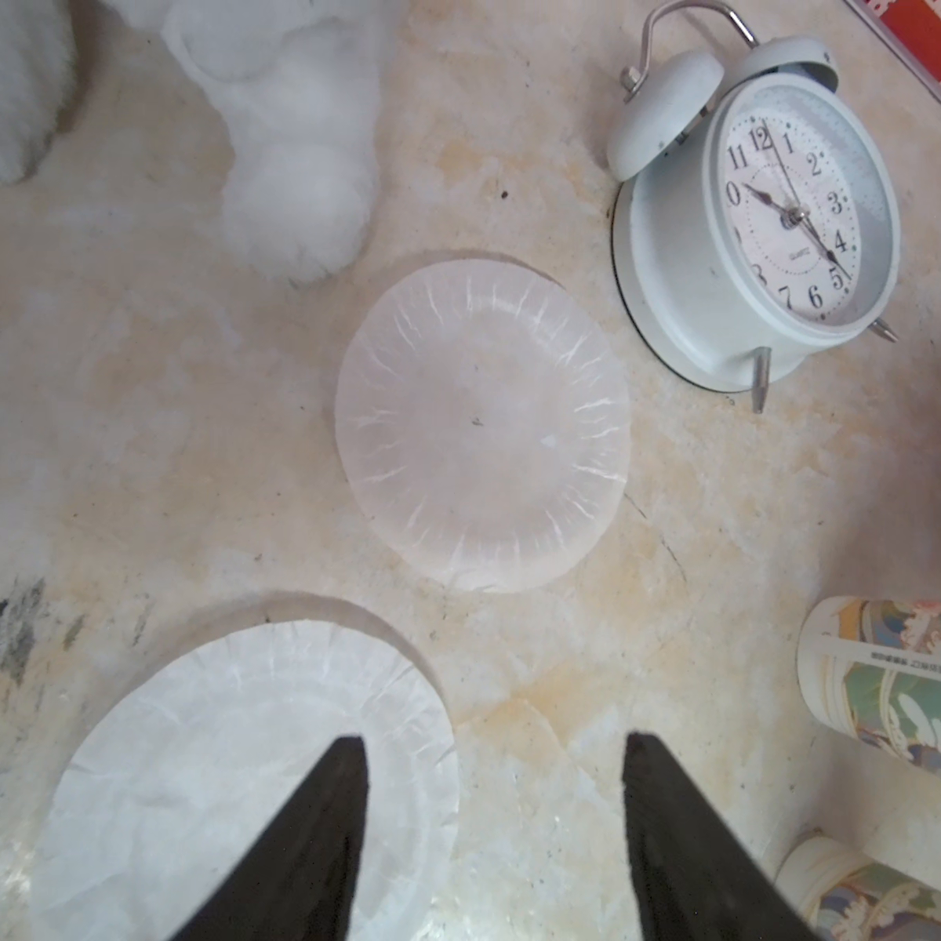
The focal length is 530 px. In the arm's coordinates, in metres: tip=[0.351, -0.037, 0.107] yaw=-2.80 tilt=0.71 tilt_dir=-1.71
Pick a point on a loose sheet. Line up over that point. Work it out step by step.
Loose sheet: at (188, 782)
Spot straight below the gripper: (392, 662)
Offset right in the image ≈ -0.059 m
Offset up in the image ≈ -0.029 m
Image right, in the arm's axes = (cos(yaw), sin(yaw)) = (cos(-2.80), sin(-2.80)) = (-0.942, -0.335)
Image up, in the arm's axes = (-sin(yaw), cos(yaw)) = (0.335, -0.942)
Move = offset right × image right + offset up × image up = -0.059 × (-0.942, -0.335) + (-0.029) × (0.335, -0.942) = (0.046, 0.047) m
New position = tip + move = (0.351, -0.037) + (0.046, 0.047) = (0.397, 0.010) m
Length of the move = √(0.046² + 0.047²) = 0.066 m
Lined up before moving (within 0.02 m)? 0.066 ≥ 0.02, so no
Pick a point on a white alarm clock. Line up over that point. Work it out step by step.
White alarm clock: at (776, 229)
Spot straight below the gripper: (392, 662)
Offset right in the image ≈ 0.142 m
Offset up in the image ≈ 0.155 m
Image right, in the arm's axes = (cos(yaw), sin(yaw)) = (cos(-2.80), sin(-2.80)) = (-0.942, -0.335)
Image up, in the arm's axes = (-sin(yaw), cos(yaw)) = (0.335, -0.942)
Move = offset right × image right + offset up × image up = 0.142 × (-0.942, -0.335) + 0.155 × (0.335, -0.942) = (-0.082, -0.194) m
New position = tip + move = (0.351, -0.037) + (-0.082, -0.194) = (0.269, -0.231) m
Length of the move = √((-0.082)² + (-0.194)²) = 0.211 m
Lined up before moving (within 0.02 m)? 0.211 ≥ 0.02, so no
